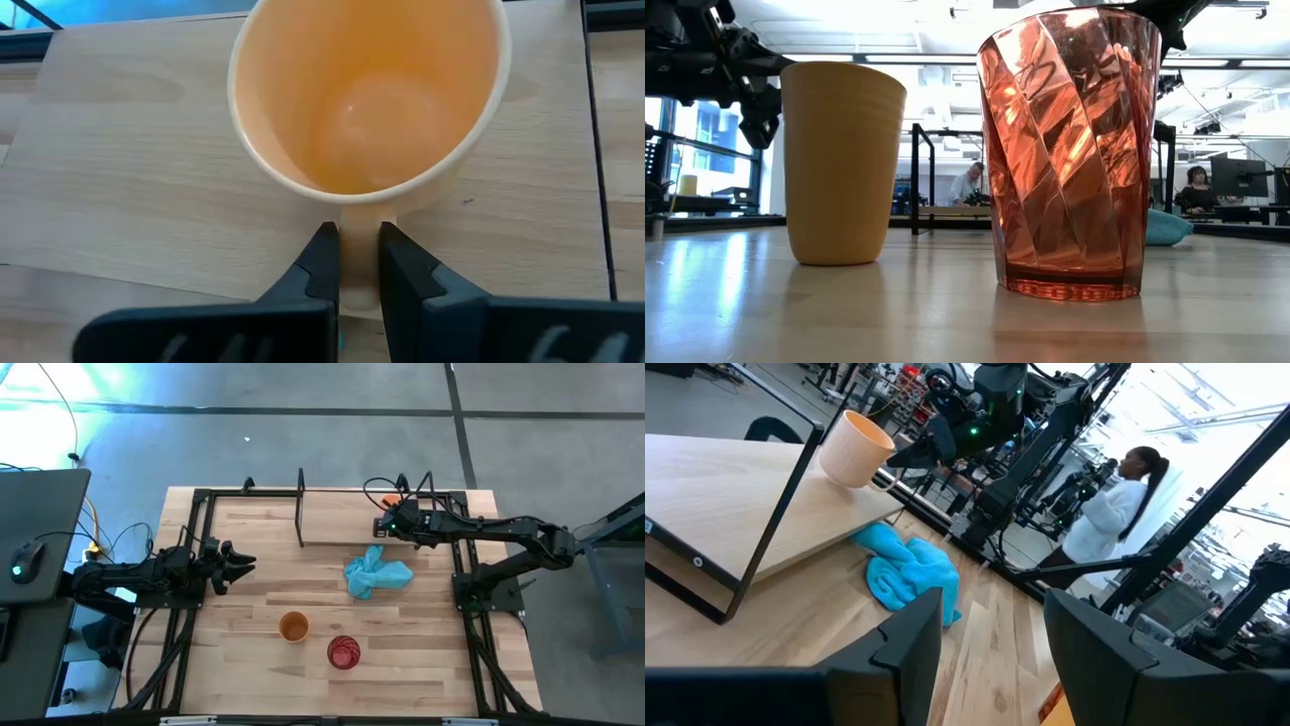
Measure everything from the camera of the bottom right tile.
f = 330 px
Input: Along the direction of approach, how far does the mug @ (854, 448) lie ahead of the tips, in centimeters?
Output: 39.9 centimeters
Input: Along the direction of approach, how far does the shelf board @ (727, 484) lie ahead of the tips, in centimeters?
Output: 23.6 centimeters
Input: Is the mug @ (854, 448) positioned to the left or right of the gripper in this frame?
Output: left
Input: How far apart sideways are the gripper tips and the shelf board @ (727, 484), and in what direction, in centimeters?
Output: left: 26.0 centimeters
